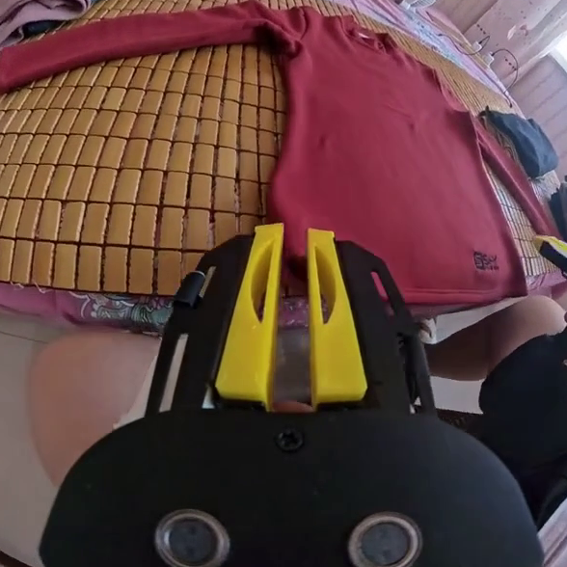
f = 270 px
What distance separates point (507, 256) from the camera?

Somewhere near 0.358 m.

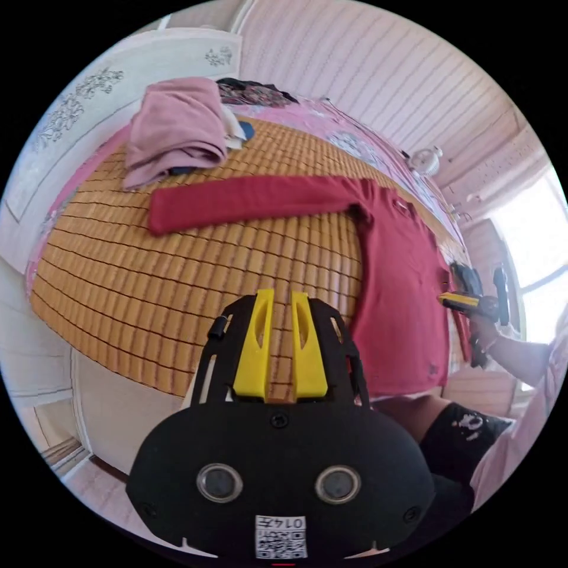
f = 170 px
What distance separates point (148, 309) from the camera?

Somewhere near 0.177 m.

